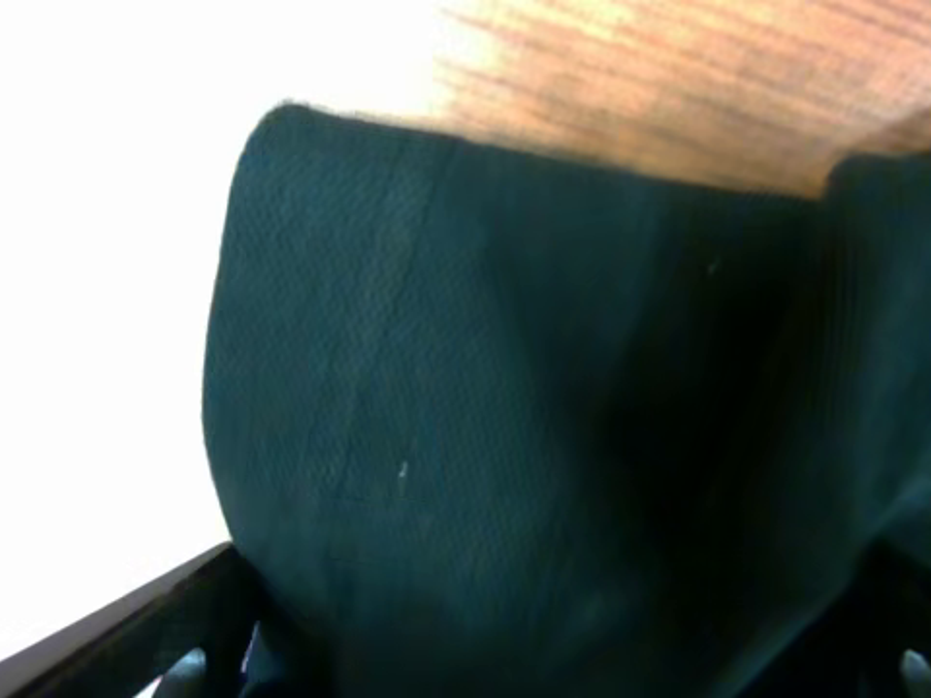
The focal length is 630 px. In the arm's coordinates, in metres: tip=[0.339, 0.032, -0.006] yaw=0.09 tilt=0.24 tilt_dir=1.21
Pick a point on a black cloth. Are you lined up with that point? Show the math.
Black cloth: pixel (598, 388)
Going straight down, the gripper lands at: (551, 573)
Error right in the picture ≈ 0.007 m
Error up in the picture ≈ 0.029 m
Picture right, in the arm's axes = (cos(yaw), sin(yaw)) = (cos(0.09), sin(0.09)) = (0.996, 0.090)
Picture up, in the arm's axes = (-sin(yaw), cos(yaw)) = (-0.090, 0.996)
Move = error right × picture right + error up × picture up = 0.007 × (0.996, 0.090) + 0.029 × (-0.090, 0.996) = (0.004, 0.030) m
New position = tip + move = (0.339, 0.032) + (0.004, 0.030) = (0.343, 0.062) m
Length of the move = √(0.004² + 0.030²) = 0.030 m
Lined up (within 0.02 m)? 0.030 ≥ 0.02, so no
